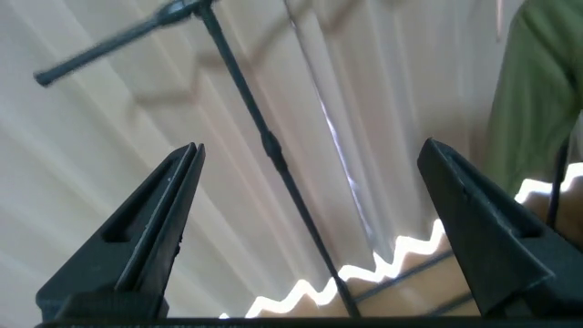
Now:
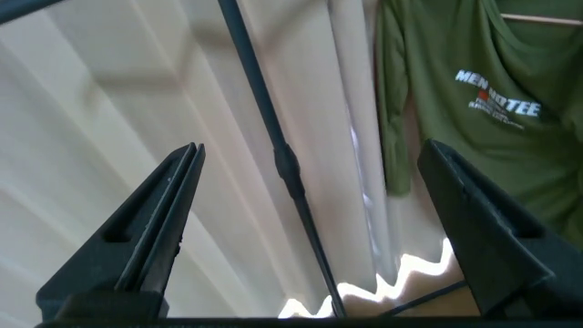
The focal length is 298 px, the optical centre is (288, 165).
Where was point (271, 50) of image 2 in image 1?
[257, 65]
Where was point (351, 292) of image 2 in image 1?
[354, 274]
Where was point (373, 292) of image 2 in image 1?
[373, 270]
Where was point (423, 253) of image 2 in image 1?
[414, 233]
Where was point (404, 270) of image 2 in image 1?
[400, 251]
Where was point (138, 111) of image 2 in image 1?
[163, 120]
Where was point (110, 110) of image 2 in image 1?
[143, 121]
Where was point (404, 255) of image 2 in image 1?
[399, 237]
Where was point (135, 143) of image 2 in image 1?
[161, 145]
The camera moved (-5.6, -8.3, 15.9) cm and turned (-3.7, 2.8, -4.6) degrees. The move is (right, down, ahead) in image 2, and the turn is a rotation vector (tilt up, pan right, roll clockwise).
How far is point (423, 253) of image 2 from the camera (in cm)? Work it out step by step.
Match in image 1: (414, 233)
Lens distortion: small
With the camera's turn undone = (414, 233) rotated by (3.7, -2.8, 4.6) degrees = (391, 221)
Disparity in x = 391 - 423 = -32 px
Pixels from centre = 391 - 288 = 103 px
Depth = (focal length * move right - pixels from centre * move ahead) / disparity = (298 * (-5.6) - 103 * 15.9) / (-32) = (-1668.8 - 1637.7) / (-32) = -3306.5 / (-32) = 103.3 cm
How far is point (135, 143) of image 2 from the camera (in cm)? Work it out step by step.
Match in image 1: (161, 145)
Lens distortion: small
With the camera's turn undone = (161, 145) rotated by (3.7, -2.8, 4.6) degrees = (145, 114)
Disparity in y = 114 - 143 = -29 px
Pixels from centre = 114 - 165 = -51 px
Depth = (focal length * move down - pixels from centre * move ahead) / disparity = (298 * (-8.3) - (-51) * 15.9) / (-29) = (-2473.4 - (-810.9)) / (-29) = -1662.5 / (-29) = 57.3 cm
